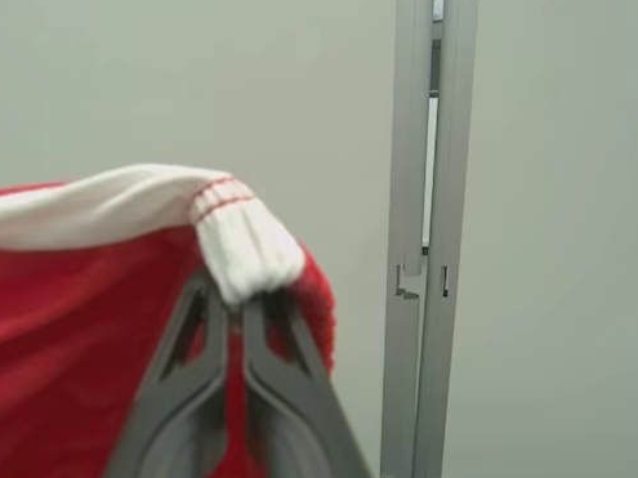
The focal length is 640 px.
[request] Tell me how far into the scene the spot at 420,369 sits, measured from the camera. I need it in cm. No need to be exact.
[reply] ~68 centimetres
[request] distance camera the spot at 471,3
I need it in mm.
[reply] ~583 millimetres
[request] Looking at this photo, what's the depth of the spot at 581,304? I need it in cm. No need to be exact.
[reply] ~62 centimetres
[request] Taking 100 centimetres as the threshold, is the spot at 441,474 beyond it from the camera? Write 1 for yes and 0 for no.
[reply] 0
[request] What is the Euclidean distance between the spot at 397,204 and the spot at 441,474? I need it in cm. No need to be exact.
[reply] ~29 centimetres
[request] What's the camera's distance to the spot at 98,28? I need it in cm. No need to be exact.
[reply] ~66 centimetres
